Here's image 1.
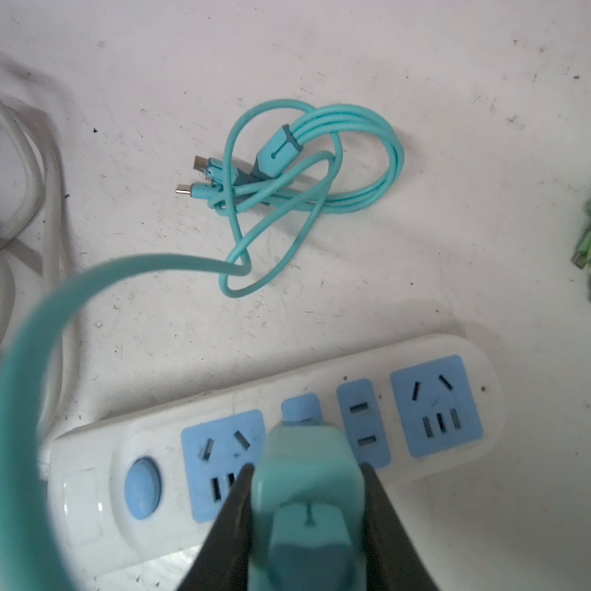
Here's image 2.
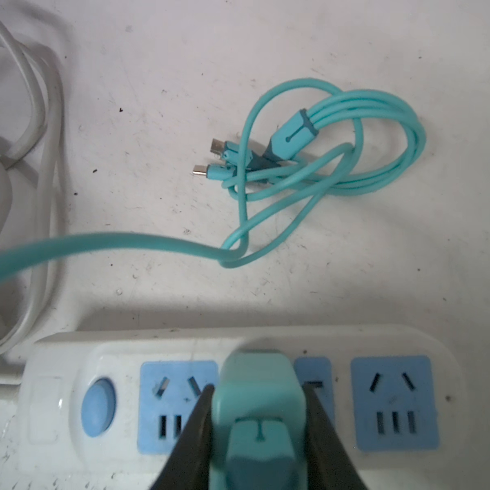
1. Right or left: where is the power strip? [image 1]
right
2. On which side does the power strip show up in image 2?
right
